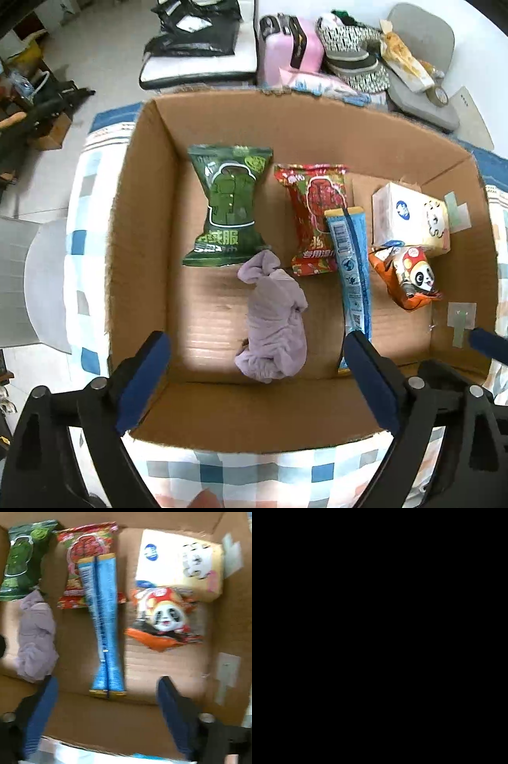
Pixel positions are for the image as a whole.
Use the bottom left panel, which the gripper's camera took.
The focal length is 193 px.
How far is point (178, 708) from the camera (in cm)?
8.1
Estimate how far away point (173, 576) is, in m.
0.185
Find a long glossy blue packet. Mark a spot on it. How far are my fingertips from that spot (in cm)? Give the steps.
Where the fingertips would meet: at (108, 682), depth ~ 12.9 cm
Long glossy blue packet: at (105, 624), depth ~ 21.5 cm
Ahead = object depth - fingertip depth = 21.5 - 12.9 = 8.6 cm
Right of the fingertips ~ -0.3 cm
Down from the fingertips ~ -4.3 cm
Distance = sqrt(ahead**2 + right**2 + down**2) = sqrt(8.6**2 + (-0.3)**2 + (-4.3)**2) = 9.6 cm
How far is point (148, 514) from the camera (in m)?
0.210
